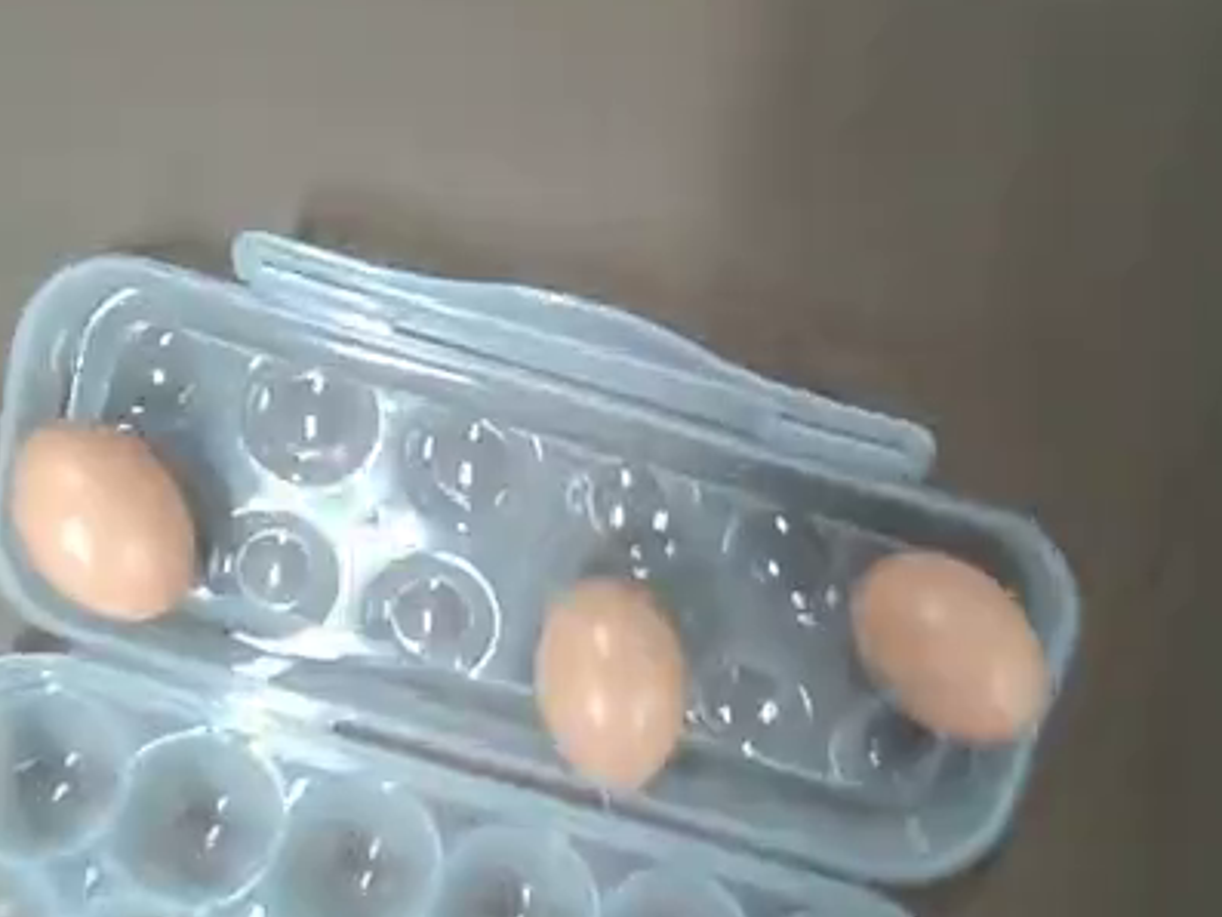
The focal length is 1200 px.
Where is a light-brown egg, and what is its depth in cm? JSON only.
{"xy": [607, 647], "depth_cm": 32.0}
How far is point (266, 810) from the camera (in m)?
0.354
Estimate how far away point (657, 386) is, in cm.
31.9
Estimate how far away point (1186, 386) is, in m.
0.331
